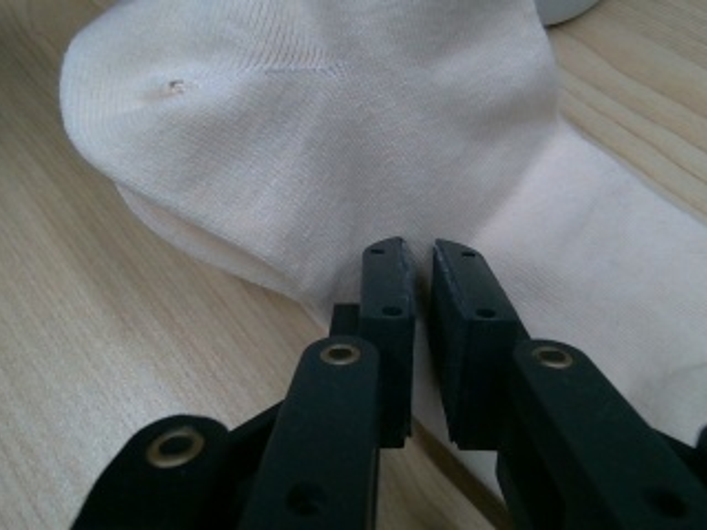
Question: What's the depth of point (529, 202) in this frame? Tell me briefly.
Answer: Roughly 4.3 inches.

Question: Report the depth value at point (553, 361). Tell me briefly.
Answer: Roughly 2.6 inches from the viewpoint.

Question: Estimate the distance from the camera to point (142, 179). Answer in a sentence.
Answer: Its depth is about 3.5 inches.

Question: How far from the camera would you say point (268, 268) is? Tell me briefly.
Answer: Approximately 3.9 inches.

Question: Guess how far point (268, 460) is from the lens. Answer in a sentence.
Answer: I'd say 2.0 inches.

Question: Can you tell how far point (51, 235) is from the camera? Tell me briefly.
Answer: Looks like 5.1 inches.

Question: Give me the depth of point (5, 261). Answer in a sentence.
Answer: It's 5.0 inches away.

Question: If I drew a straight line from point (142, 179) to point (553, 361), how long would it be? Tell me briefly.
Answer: About 3.0 inches.

